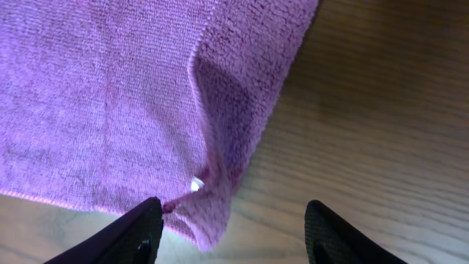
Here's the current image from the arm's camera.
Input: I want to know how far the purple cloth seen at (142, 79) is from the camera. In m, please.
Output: It's about 0.132 m away.
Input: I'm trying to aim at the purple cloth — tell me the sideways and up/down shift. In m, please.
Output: Move the gripper 0.050 m left and 0.042 m up.
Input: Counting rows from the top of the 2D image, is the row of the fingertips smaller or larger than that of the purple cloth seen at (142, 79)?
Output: The row number is larger for the fingertips.
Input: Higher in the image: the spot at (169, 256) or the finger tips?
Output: In the image, the finger tips appear higher than the spot at (169, 256).
